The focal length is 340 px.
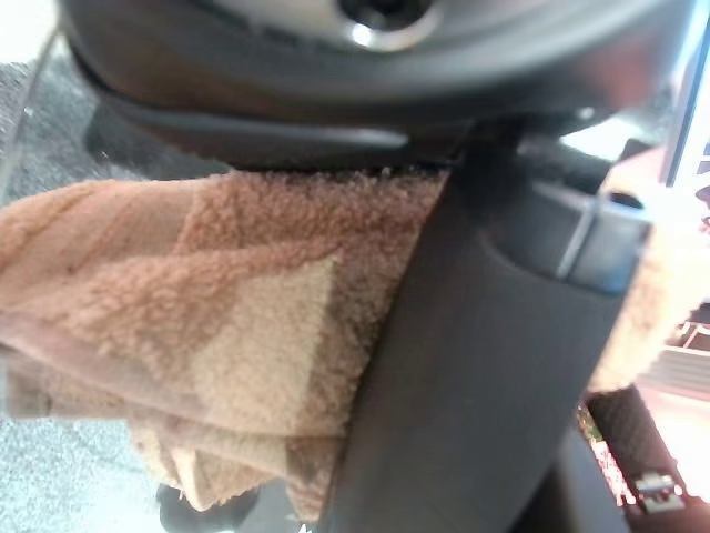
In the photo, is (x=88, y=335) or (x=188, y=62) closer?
(x=188, y=62)

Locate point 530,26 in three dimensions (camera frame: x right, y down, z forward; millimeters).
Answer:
(20, -32, 43)

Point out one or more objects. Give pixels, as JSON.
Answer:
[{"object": "cloth", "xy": [221, 332]}]

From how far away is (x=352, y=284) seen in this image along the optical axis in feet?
0.25

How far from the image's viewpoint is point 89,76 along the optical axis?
55 millimetres

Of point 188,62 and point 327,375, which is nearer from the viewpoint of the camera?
point 188,62

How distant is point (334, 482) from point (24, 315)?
82mm

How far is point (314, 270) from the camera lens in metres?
0.08

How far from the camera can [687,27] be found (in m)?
0.04

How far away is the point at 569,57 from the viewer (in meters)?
0.04

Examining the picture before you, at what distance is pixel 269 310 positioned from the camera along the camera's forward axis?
0.08 m

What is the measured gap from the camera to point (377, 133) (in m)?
0.06

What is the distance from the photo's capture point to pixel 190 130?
0.06 m

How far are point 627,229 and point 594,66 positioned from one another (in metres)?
0.02

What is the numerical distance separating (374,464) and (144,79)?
8.0 cm

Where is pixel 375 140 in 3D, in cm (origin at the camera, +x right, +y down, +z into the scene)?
(0.1, -2.6, 6.2)

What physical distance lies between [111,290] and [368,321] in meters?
0.06
